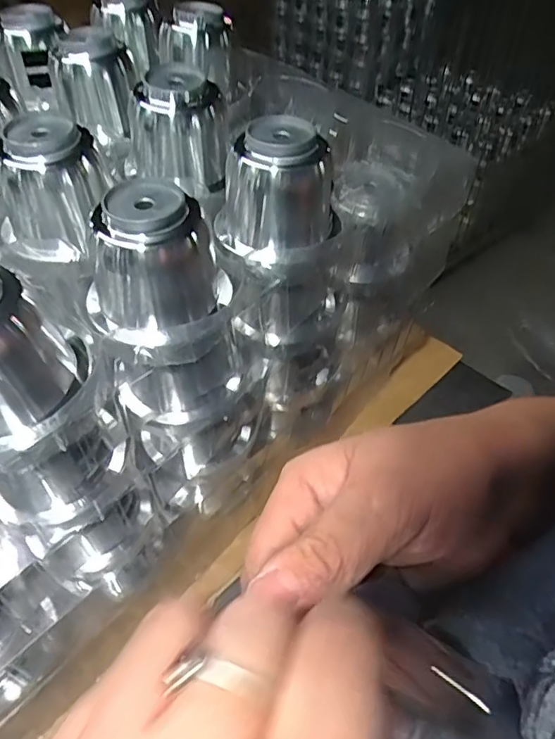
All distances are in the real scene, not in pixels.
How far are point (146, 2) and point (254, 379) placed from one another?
418 mm

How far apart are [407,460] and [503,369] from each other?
1.672 metres

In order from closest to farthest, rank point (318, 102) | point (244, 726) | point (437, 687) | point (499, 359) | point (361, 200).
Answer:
point (244, 726) → point (437, 687) → point (361, 200) → point (318, 102) → point (499, 359)

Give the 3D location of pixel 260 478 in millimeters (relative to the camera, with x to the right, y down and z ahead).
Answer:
(-15, 97, 501)

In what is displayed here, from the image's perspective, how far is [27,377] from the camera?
0.291 m

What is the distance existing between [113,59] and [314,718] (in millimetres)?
511

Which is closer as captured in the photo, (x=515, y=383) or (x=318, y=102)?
(x=318, y=102)

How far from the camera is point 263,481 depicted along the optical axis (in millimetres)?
510

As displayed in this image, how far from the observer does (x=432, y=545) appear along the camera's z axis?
173mm

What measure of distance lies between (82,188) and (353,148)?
251 mm

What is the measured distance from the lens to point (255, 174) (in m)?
0.360

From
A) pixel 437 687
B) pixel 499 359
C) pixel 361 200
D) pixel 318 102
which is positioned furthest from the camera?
pixel 499 359

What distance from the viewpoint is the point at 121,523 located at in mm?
435

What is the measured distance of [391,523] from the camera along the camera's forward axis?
0.553 ft

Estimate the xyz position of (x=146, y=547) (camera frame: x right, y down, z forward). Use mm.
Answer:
(-106, 144, 454)

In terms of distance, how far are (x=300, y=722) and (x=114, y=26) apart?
660 millimetres

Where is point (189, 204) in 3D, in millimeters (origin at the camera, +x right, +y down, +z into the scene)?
(-51, -96, 327)

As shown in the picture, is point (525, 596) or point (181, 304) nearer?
point (525, 596)

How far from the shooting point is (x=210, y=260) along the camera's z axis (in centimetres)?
34.3

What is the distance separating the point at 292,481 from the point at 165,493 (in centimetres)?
29.0

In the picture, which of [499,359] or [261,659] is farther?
[499,359]

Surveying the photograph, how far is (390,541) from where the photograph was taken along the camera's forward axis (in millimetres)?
170

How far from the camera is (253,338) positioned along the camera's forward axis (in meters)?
0.440
